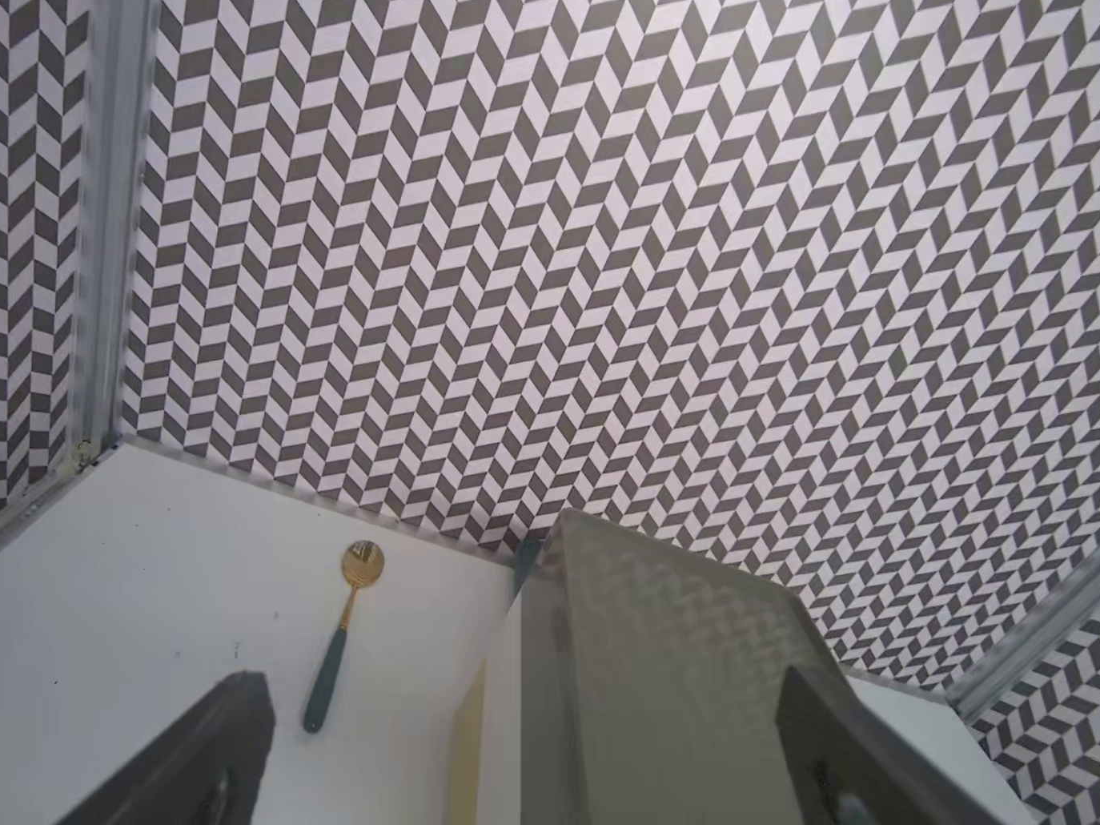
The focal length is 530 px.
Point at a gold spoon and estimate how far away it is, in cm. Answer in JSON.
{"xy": [364, 556], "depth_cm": 54.9}
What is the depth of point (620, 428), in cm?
60.8
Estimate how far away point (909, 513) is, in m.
0.664
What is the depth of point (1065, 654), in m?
0.713
